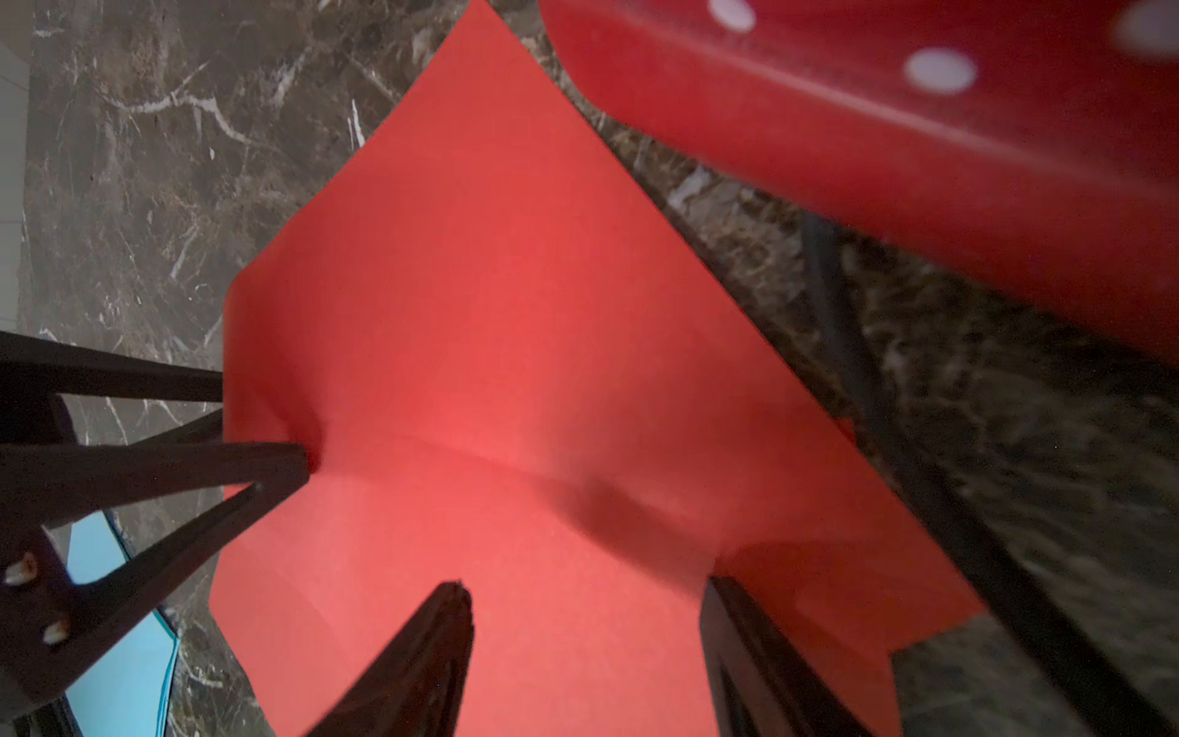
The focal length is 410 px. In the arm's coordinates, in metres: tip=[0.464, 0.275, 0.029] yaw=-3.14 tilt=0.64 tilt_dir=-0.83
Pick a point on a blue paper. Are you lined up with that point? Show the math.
Blue paper: at (116, 697)
Where the gripper would land if lowered vertically: (614, 572)
Offset right in the image ≈ -0.383 m
Offset up in the image ≈ -0.170 m
Image right, in the arm's axes = (cos(yaw), sin(yaw)) = (cos(-3.14), sin(-3.14)) = (-1.000, -0.002)
Image up, in the arm's axes = (-sin(yaw), cos(yaw)) = (0.002, -1.000)
Move = offset right · image right + offset up · image up = -0.383 · (-1.000, -0.002) + (-0.170) · (0.002, -1.000) = (0.383, 0.171) m
New position = tip + move = (0.464, 0.275) + (0.383, 0.171) = (0.847, 0.446) m
Length of the move = √(0.383² + 0.171²) = 0.419 m
Lined up (within 0.02 m)? 0.419 ≥ 0.02, so no
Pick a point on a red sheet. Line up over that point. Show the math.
Red sheet: at (562, 433)
Where the gripper would land if lowered vertically: (614, 572)
Offset right in the image ≈ -0.015 m
Offset up in the image ≈ 0.033 m
Image right, in the arm's axes = (cos(yaw), sin(yaw)) = (cos(-3.14), sin(-3.14)) = (-1.000, -0.002)
Image up, in the arm's axes = (-sin(yaw), cos(yaw)) = (0.002, -1.000)
Move = offset right · image right + offset up · image up = -0.015 · (-1.000, -0.002) + 0.033 · (0.002, -1.000) = (0.015, -0.033) m
New position = tip + move = (0.464, 0.275) + (0.015, -0.033) = (0.479, 0.242) m
Length of the move = √(0.015² + (-0.033)²) = 0.036 m
Already lined up (within 0.02 m)? 0.036 ≥ 0.02, so no
